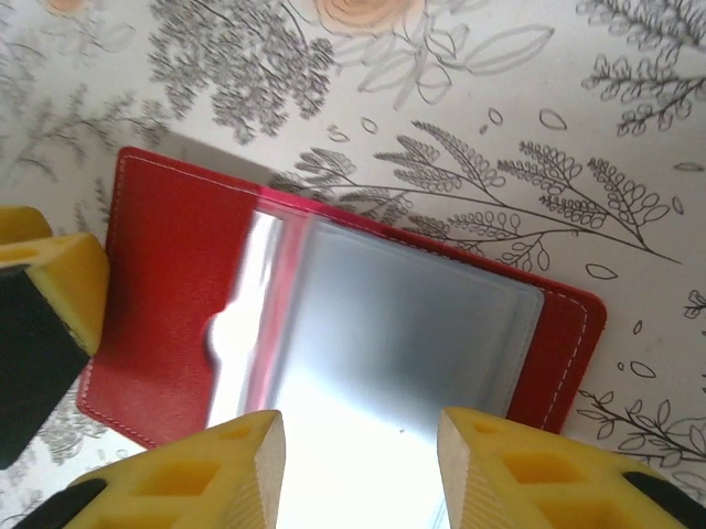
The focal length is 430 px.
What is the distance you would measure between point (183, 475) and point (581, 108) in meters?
0.110

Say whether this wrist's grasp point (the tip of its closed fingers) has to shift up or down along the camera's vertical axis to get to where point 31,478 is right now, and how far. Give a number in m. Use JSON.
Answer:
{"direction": "down", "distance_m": 0.081}

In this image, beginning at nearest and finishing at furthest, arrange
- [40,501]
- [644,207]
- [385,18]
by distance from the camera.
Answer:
[644,207] → [385,18] → [40,501]

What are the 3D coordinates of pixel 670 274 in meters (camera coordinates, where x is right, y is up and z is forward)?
(0.068, -0.002, 0.092)

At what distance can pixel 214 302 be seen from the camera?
5.77 inches

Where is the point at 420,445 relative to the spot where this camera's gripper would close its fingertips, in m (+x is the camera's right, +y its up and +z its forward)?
(0.017, -0.015, 0.027)

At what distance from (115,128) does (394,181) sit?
4.96 inches

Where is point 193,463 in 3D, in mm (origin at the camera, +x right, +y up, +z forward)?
(-27, -33, 70)

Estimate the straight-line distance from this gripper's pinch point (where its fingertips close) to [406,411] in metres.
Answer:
0.030

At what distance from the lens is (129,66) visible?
0.167 metres

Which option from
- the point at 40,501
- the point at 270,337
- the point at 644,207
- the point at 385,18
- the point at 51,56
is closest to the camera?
the point at 644,207

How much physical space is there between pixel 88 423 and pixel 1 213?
0.340 ft

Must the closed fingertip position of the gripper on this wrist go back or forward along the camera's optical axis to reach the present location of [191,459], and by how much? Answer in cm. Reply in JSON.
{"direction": "back", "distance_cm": 2.3}

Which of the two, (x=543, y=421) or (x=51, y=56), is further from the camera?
(x=51, y=56)

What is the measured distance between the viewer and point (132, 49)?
0.542 ft

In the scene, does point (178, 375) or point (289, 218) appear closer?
point (289, 218)

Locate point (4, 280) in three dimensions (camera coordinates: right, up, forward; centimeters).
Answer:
(-9.0, -0.4, 10.9)

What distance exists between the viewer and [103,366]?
0.574 ft

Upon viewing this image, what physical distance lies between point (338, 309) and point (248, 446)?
0.057 meters

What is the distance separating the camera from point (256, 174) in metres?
0.142

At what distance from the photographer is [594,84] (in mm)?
96

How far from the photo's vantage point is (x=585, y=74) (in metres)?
0.096

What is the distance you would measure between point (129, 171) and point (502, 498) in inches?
6.28

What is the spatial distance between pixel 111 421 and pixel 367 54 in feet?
0.561

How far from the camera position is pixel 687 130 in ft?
0.291

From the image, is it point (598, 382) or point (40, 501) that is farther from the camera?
point (40, 501)

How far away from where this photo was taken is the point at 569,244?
3.97 inches
